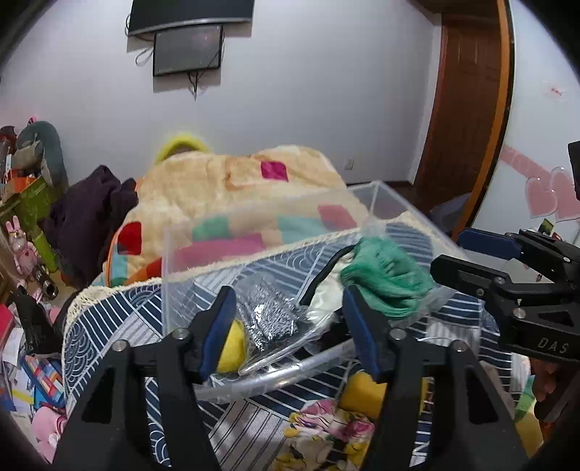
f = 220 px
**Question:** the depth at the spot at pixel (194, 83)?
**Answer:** Somewhere near 100 centimetres.

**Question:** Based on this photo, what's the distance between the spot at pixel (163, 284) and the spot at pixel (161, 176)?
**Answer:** I get 59 centimetres.

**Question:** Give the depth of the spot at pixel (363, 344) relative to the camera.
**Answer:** The camera is 8 centimetres from the spot at pixel (363, 344).

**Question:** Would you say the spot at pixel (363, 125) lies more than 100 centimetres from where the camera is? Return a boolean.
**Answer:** true

